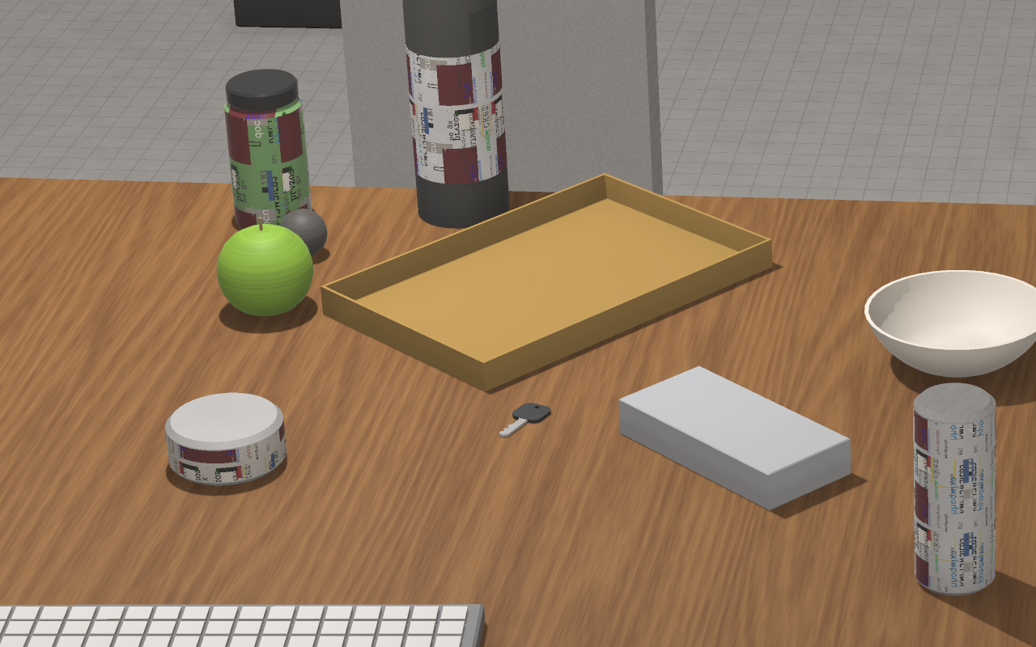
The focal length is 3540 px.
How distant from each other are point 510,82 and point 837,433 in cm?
149.8

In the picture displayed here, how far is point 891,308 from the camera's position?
2658 mm

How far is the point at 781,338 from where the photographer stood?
2683 millimetres

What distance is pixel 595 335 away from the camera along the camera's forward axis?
269.0 centimetres

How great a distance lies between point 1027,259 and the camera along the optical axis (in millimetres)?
2786

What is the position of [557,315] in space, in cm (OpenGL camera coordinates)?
(3.0, 0.6, -273.4)

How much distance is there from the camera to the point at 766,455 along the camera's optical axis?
2453mm

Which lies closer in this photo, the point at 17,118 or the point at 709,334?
the point at 709,334

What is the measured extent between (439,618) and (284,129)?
0.67 m

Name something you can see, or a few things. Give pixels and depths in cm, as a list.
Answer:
- tray (545,280): 279.4 cm
- key (526,416): 258.5 cm

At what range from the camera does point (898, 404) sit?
257.4cm

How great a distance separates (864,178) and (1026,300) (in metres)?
2.20

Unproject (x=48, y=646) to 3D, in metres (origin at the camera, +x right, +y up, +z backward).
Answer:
(-0.304, -0.210, -2.297)

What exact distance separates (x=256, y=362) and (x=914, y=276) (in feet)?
1.65

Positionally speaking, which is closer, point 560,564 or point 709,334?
point 560,564

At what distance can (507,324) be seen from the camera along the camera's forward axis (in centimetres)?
272.5

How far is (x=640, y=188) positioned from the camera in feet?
9.49
